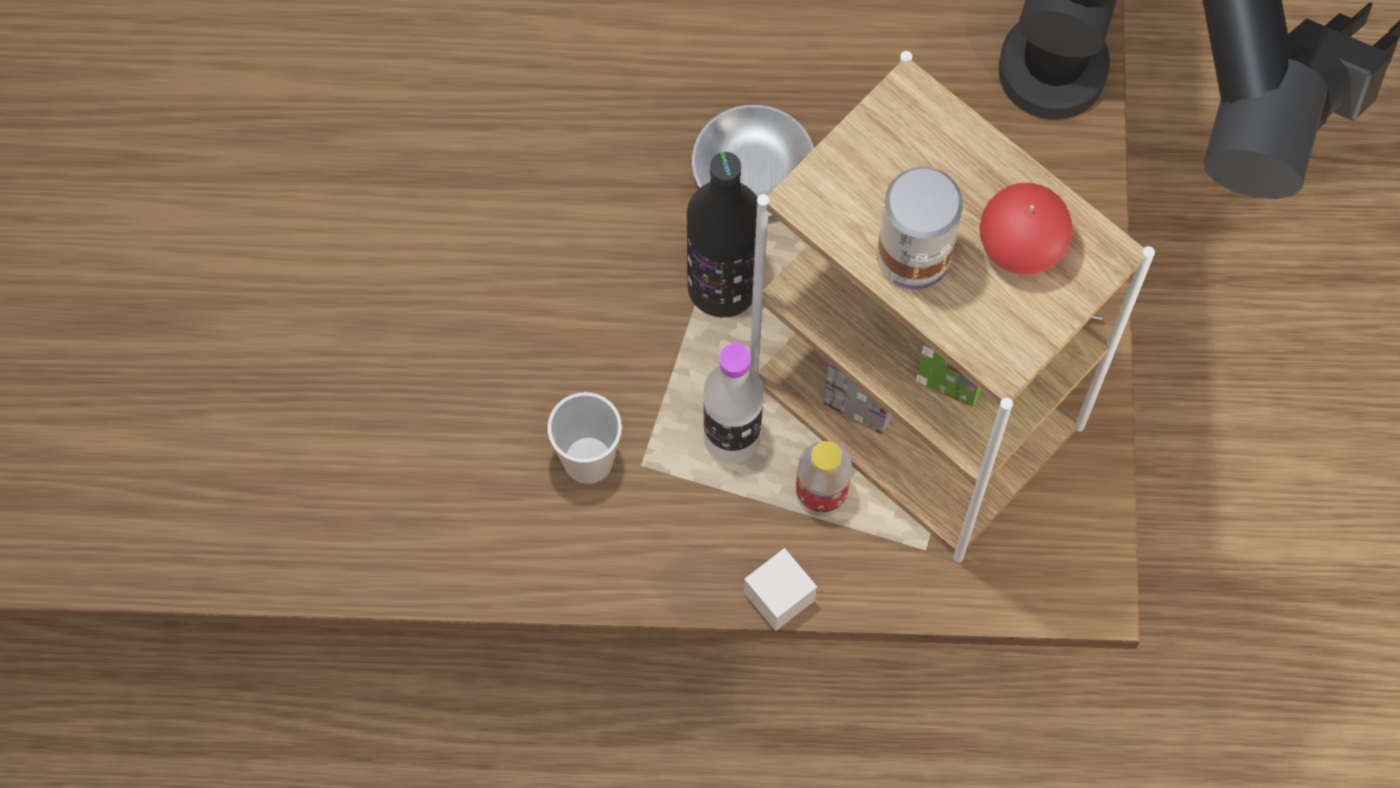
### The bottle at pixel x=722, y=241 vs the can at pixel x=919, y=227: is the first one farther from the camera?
yes

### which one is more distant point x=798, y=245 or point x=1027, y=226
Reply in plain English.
Comparing point x=798, y=245 with point x=1027, y=226, the object at greater depth is point x=798, y=245.

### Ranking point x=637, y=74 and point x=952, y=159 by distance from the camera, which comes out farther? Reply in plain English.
Of point x=637, y=74 and point x=952, y=159, the one farther from the camera is point x=637, y=74.

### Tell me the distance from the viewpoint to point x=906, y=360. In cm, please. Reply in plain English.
Point x=906, y=360 lies at roughly 263 cm from the camera.

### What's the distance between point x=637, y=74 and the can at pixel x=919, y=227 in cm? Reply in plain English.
Measured point to point, point x=637, y=74 and the can at pixel x=919, y=227 are 78 cm apart.

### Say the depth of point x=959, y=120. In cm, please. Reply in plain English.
Along the camera's viewing axis, point x=959, y=120 is 246 cm out.

